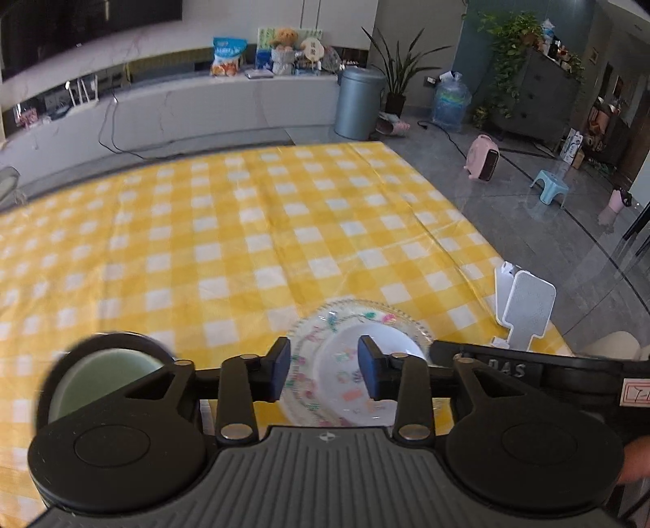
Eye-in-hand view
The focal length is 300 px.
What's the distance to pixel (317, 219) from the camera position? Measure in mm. 407 millimeters, roughly.
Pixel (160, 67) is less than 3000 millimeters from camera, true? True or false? true
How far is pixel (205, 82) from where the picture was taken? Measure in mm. About 1282 millimeters from the camera.
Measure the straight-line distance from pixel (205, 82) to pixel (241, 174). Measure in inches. Around 50 inches.
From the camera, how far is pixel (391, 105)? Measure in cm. I'd estimate 173 centimeters.
